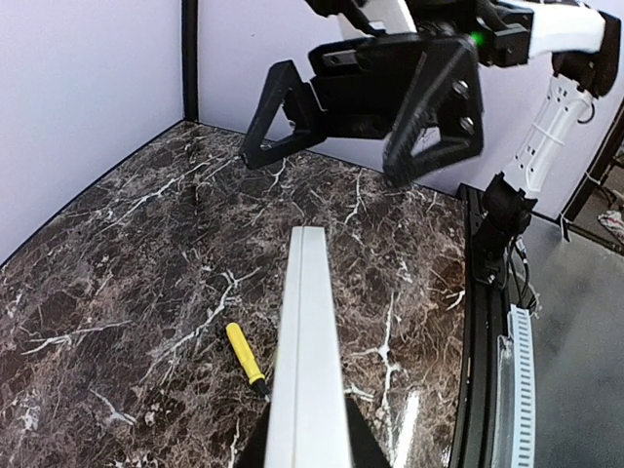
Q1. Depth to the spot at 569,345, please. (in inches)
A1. Around 16.4 inches.

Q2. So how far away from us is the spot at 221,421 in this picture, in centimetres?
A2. Around 31.3 centimetres.

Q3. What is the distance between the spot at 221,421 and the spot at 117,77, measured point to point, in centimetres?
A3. Around 65.1 centimetres.

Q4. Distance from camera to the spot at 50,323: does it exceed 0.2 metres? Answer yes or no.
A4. Yes.

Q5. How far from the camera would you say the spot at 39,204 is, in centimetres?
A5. Around 47.6 centimetres.

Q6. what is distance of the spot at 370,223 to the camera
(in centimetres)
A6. Around 57.8 centimetres.

